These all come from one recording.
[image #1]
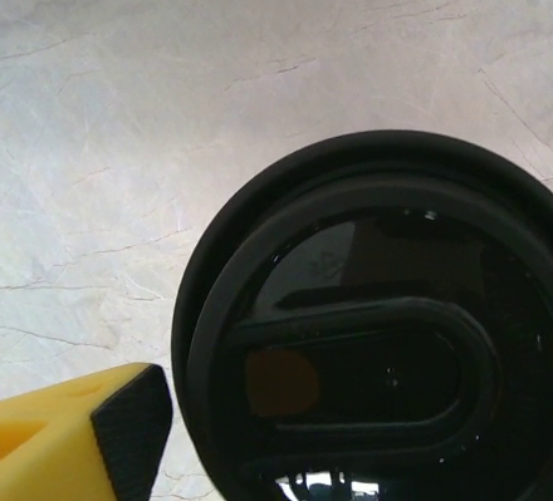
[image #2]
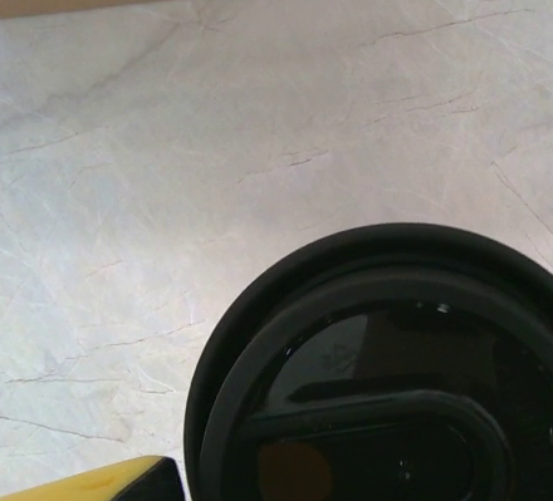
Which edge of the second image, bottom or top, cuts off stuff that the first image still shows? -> Bottom
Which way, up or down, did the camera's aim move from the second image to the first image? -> Down
